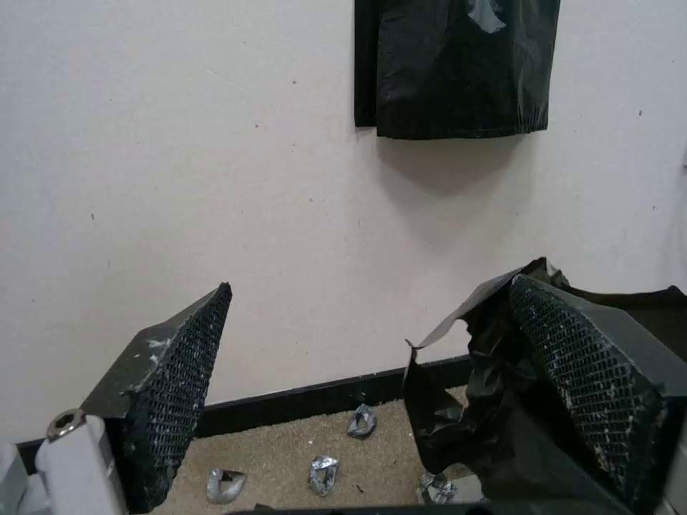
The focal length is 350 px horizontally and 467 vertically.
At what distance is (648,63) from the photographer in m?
0.556

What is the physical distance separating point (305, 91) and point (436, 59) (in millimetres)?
188

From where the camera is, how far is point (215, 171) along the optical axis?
53.5 cm

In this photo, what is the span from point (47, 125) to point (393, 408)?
0.660 meters

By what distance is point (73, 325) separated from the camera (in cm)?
57.8

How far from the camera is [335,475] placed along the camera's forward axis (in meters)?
0.598

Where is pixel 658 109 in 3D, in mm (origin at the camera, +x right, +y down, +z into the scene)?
(535, -193, 583)

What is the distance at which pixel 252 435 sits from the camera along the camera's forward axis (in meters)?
0.675

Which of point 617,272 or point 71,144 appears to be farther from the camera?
point 617,272

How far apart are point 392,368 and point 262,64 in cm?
47.0

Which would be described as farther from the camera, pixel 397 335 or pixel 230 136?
pixel 397 335

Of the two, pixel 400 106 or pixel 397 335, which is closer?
pixel 400 106

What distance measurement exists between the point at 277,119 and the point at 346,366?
0.365 metres

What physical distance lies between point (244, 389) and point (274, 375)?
2.38 inches

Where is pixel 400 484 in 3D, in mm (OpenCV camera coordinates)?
(96, 277, 573)

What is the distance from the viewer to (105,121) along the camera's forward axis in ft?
1.608

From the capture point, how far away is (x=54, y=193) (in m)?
0.509

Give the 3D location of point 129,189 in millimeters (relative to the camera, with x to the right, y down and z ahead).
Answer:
(-322, -81, 524)

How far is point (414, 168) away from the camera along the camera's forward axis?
57.2 centimetres

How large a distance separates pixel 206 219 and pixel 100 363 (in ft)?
0.914

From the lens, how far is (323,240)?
59.3cm
